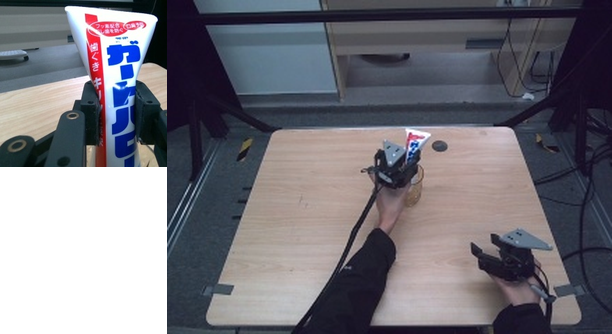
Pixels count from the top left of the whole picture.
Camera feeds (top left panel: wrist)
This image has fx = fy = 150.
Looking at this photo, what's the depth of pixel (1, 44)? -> 1.172 meters
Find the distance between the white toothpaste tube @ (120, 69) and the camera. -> 0.084 meters
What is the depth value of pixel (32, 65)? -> 1.717 meters
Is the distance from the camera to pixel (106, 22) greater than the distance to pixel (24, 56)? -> Nope
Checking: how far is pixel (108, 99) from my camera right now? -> 0.083 meters
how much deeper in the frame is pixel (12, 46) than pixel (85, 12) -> 1.124 meters
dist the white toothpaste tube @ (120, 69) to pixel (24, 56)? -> 1.832 meters
